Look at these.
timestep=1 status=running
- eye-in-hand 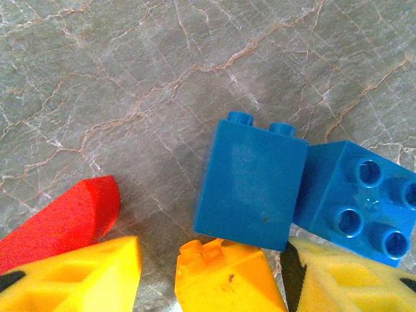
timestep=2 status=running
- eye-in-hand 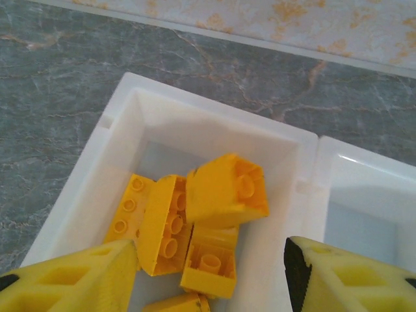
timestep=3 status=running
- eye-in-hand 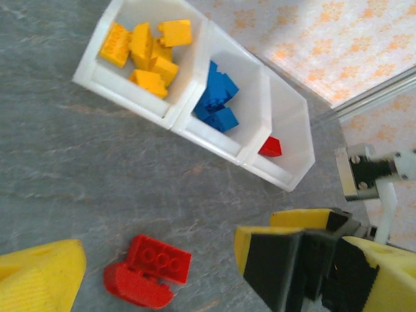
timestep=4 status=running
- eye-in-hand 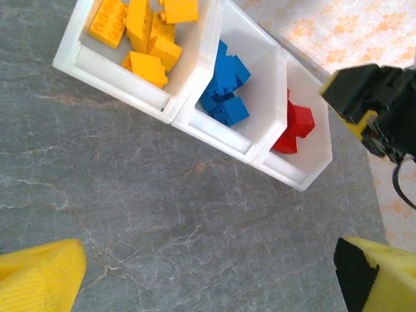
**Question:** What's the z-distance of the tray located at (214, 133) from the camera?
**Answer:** 0.301 m

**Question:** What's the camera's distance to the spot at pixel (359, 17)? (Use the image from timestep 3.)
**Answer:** 0.570 m

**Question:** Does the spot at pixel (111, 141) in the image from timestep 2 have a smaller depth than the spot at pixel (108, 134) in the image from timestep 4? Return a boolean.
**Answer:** true

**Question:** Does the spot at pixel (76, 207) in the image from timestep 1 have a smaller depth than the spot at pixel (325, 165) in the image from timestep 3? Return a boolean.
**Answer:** true

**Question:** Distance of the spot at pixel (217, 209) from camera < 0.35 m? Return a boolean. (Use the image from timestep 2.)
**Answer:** true

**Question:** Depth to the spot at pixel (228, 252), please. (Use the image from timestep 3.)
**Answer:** 0.342 m

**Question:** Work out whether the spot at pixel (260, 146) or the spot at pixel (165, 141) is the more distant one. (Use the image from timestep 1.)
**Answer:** the spot at pixel (165, 141)

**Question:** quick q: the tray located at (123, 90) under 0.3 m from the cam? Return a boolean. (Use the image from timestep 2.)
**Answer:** true

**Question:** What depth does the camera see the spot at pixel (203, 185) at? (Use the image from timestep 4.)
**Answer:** 0.317 m

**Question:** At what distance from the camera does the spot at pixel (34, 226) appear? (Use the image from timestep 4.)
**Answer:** 0.202 m

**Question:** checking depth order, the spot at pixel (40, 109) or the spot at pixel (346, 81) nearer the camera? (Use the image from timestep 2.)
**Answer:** the spot at pixel (40, 109)

